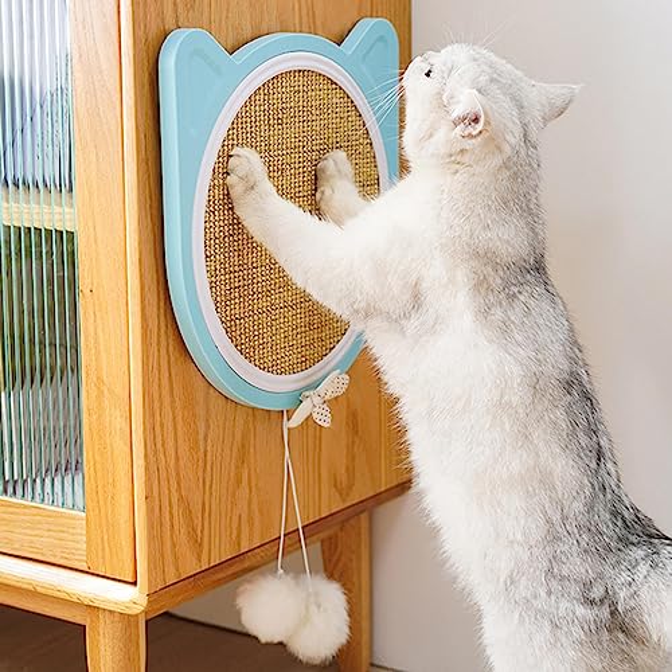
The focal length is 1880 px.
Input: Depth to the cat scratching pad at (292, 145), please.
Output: 1.53 meters
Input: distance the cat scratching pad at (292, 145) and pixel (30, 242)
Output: 0.22 meters
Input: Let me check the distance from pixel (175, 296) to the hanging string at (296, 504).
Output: 0.25 meters
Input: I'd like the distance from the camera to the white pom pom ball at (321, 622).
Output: 1.57 meters
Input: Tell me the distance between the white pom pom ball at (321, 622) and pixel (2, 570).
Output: 0.27 meters
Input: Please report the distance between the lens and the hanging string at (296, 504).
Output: 1.59 meters
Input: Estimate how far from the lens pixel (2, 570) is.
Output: 1.53 meters
